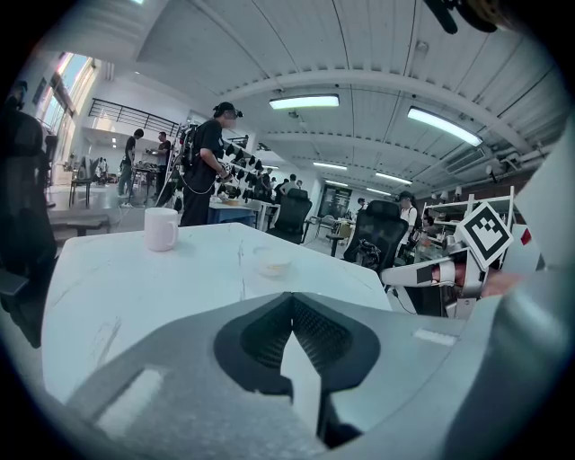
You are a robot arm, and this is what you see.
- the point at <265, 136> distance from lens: 392 centimetres.
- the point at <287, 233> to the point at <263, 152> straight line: 475 centimetres.
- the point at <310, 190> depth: 528 centimetres.
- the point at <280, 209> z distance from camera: 221 centimetres.
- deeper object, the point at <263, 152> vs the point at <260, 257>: The point at <263, 152>.
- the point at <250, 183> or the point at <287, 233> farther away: The point at <250, 183>.
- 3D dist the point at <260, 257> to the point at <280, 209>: 195 centimetres.
